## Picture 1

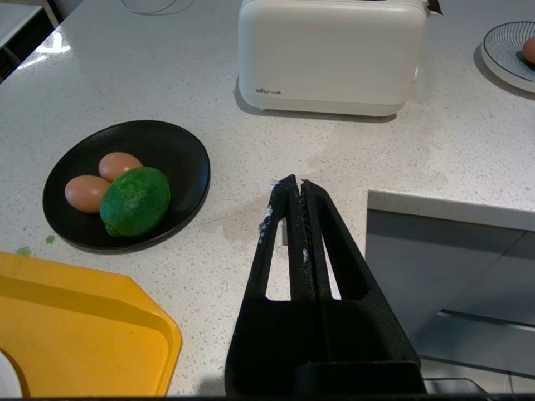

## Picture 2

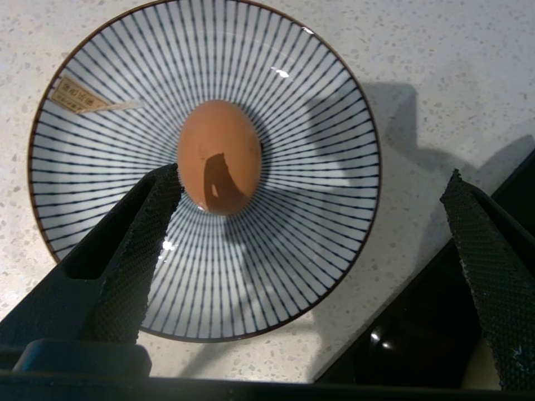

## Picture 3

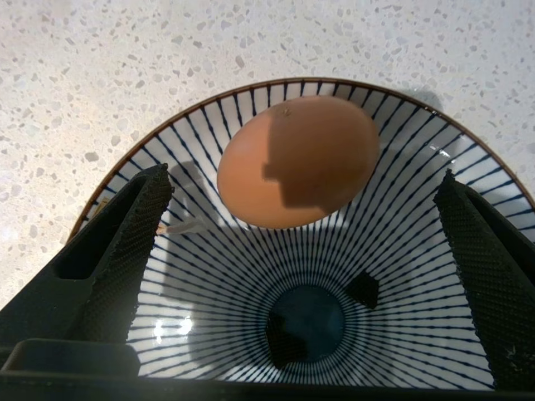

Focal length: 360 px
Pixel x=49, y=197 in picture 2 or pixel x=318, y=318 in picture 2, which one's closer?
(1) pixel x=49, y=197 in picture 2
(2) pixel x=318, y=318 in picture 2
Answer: 1
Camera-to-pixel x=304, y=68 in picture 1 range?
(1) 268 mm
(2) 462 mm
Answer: 2
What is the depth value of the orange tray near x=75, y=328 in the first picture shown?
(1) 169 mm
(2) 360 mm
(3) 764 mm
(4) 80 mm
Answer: 2
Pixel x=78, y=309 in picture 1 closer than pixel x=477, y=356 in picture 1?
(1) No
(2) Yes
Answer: 2
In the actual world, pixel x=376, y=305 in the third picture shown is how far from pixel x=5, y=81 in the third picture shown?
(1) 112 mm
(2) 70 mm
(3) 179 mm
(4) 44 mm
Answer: 3
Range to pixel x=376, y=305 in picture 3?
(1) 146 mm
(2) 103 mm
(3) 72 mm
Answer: 1
